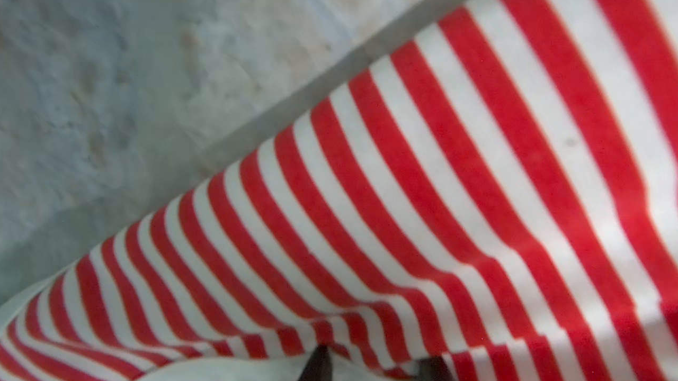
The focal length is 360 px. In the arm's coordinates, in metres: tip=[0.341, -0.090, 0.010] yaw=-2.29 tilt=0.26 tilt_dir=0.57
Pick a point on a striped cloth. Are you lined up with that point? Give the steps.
Striped cloth: at (578, 202)
Spot straight below the gripper: (365, 365)
Gap right in the image ≈ 0.038 m
Gap up in the image ≈ 0.053 m
Image right, in the arm's axes = (cos(yaw), sin(yaw)) = (cos(-2.29), sin(-2.29)) = (-0.659, -0.752)
Image up, in the arm's axes = (-sin(yaw), cos(yaw)) = (0.752, -0.659)
Move = gap right · image right + gap up · image up = 0.038 · (-0.659, -0.752) + 0.053 · (0.752, -0.659) = (0.015, -0.064) m
New position = tip + move = (0.341, -0.090) + (0.015, -0.064) = (0.356, -0.154) m
Distance to move = √(0.015² + (-0.064)²) = 0.066 m
Lined up (within 0.02 m)? 0.066 ≥ 0.02, so no
